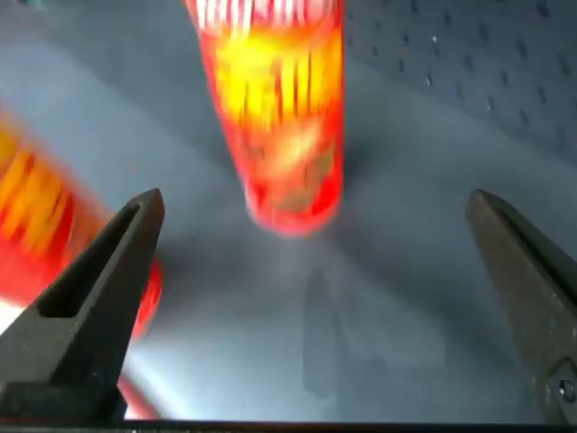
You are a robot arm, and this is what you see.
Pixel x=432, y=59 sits 29.3 centimetres from the camera.
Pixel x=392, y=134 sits 29.4 centimetres from the camera.
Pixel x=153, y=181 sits 29.1 centimetres from the camera.
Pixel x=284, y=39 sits 13.6 centimetres from the camera.
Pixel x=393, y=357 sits 21.6 centimetres from the camera.
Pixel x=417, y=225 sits 25.5 centimetres from the camera.
